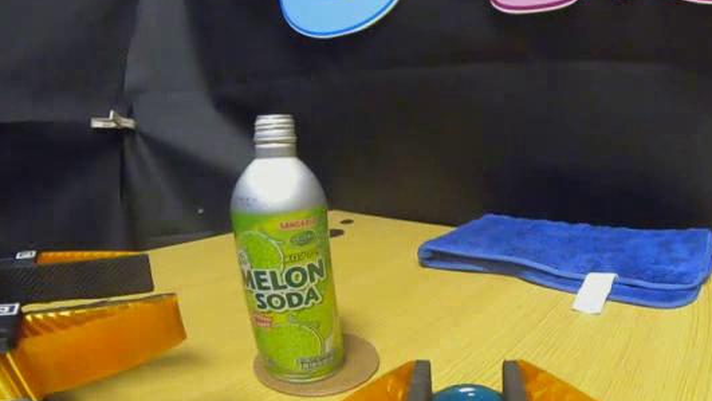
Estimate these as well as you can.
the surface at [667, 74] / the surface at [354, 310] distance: 467 millimetres
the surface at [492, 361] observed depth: 298 millimetres
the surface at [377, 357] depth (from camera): 316 millimetres
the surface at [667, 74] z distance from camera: 381 millimetres
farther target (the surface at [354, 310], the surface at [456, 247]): the surface at [456, 247]
